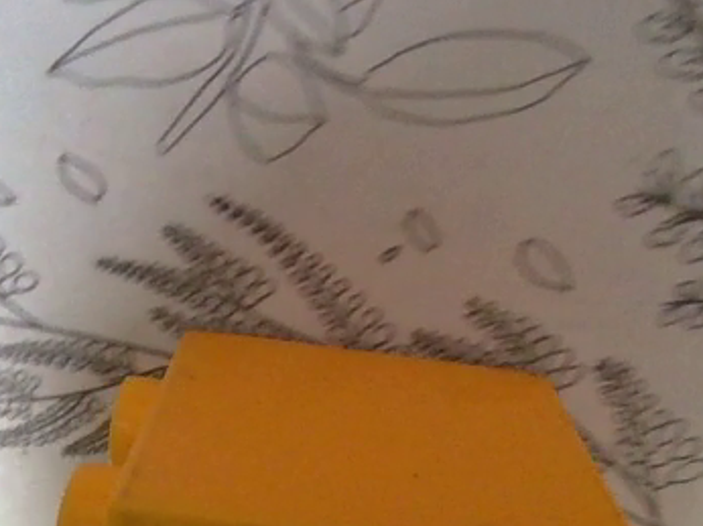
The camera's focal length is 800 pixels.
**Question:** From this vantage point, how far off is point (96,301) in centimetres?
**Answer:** 8.2 cm

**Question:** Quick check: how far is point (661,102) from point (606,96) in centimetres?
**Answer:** 0.5 cm

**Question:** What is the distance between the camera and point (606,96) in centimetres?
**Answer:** 7.8 cm

